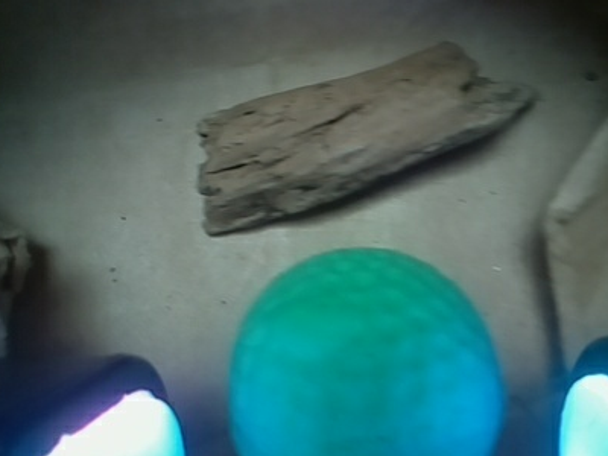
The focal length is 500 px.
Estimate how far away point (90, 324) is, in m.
0.090
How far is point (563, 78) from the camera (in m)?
0.101
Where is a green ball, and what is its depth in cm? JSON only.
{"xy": [367, 388], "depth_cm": 5.9}
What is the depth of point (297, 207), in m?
0.090
